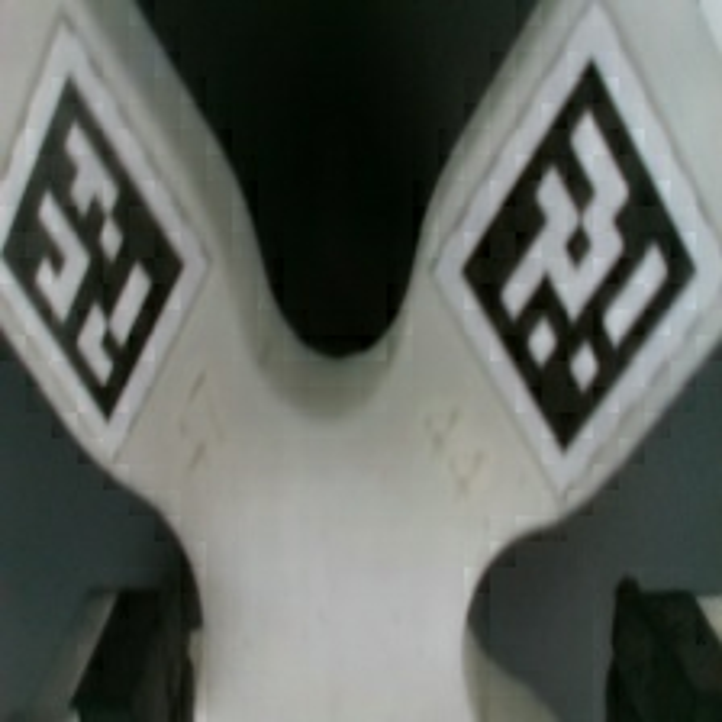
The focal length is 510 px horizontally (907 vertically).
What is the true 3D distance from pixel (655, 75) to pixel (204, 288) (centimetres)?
6.2 centimetres
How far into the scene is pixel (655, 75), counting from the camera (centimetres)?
6.7 centimetres
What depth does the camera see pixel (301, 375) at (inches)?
3.0 inches
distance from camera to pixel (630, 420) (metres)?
0.075 metres
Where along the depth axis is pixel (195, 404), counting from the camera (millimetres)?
71 millimetres
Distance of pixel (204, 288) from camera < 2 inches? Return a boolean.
false
